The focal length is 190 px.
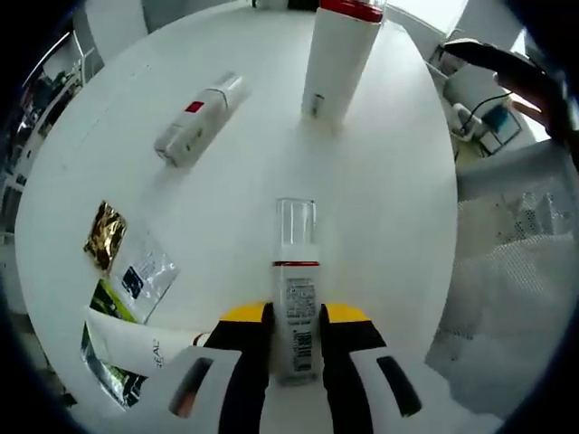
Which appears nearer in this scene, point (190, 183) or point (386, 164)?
point (190, 183)

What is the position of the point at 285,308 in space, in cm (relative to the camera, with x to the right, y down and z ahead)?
(-0.4, 5.0, 9.6)

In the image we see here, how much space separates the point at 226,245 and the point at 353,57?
16.6cm

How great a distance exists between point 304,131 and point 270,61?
16.7 cm

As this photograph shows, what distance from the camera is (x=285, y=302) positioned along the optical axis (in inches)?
3.83

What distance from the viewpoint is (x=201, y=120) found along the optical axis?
14.4 cm

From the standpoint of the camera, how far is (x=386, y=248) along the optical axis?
145 mm

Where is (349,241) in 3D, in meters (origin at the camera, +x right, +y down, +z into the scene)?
(0.044, 0.020, 0.144)

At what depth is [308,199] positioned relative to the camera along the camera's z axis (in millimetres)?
152

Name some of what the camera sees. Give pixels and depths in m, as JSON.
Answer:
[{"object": "upright red-collared bottle", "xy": [336, 56], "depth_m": 0.096}, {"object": "table", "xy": [389, 208], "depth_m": 0.156}]

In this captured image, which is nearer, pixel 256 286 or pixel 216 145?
pixel 256 286

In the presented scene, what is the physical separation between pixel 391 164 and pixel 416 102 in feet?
0.593

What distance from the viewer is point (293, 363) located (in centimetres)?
8.3

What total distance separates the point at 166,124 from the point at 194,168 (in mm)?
89

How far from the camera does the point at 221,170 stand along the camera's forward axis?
0.154 metres

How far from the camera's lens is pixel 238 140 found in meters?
0.165

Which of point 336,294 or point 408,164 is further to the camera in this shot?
point 408,164

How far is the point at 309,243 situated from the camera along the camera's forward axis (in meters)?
0.115
